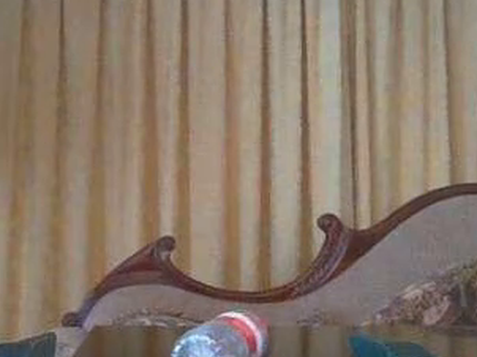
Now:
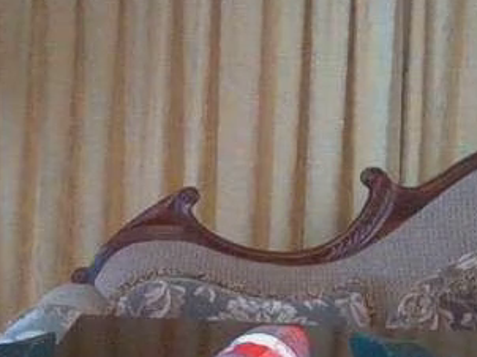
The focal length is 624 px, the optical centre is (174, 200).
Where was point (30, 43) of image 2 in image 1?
[17, 112]
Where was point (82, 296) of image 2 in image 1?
[74, 336]
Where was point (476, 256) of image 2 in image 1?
[418, 287]
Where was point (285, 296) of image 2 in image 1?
hidden
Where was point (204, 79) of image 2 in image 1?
[175, 140]
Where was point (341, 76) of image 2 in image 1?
[297, 135]
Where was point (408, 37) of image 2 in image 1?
[354, 99]
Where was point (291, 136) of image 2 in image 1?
[255, 189]
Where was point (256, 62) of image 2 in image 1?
[221, 124]
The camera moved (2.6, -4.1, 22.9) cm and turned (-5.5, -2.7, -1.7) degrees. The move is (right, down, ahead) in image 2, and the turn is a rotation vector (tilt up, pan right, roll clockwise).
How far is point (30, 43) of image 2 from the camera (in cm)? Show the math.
Match in image 1: (17, 112)
Lens distortion: small
Without the rotation = (17, 112) rotated by (5.5, 2.7, 1.7) degrees = (49, 47)
Shift in x = 49 − 30 = 19 px
Pixels from centre = 49 − 174 = -125 px
Depth = (focal length × move right − pixels from centre × move ahead) / shift = (624 × 2.6 − (-125) × 22.9) / 19 = (1622.4 − (-2862.5)) / 19 = 4484.9 / 19 = 236.0 cm
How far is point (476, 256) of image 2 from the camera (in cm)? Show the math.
Match in image 1: (418, 287)
Lens distortion: small
Without the rotation = (418, 287) rotated by (5.5, 2.7, 1.7) degrees = (448, 235)
Shift in x = 448 − 476 = -28 px
Pixels from centre = 448 − 174 = 274 px
Depth = (focal length × move right − pixels from centre × move ahead) / shift = (624 × 2.6 − 274 × 22.9) / (-28) = (1622.4 − 6274.6) / (-28) = -4652.2 / (-28) = 166.2 cm
